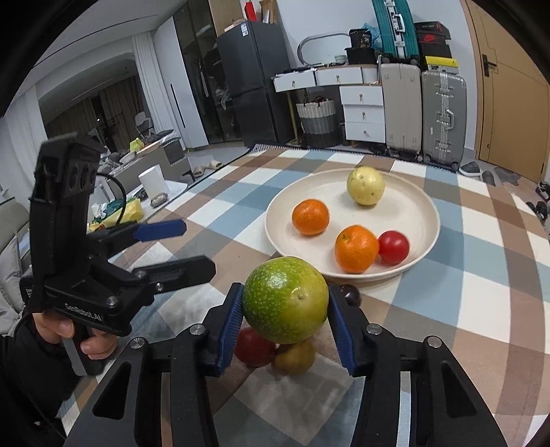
Give me the depth of pixel <326, 258>. In cm, please.
Roughly 21.0 cm from the viewpoint.
Which one is closer to the lens, pixel <310, 318> or pixel <422, 244>, in this image?
Pixel <310, 318> is nearer.
Checking: how far is pixel <448, 184> from my camera right now? In cm, please.
It's about 27.7 cm away.
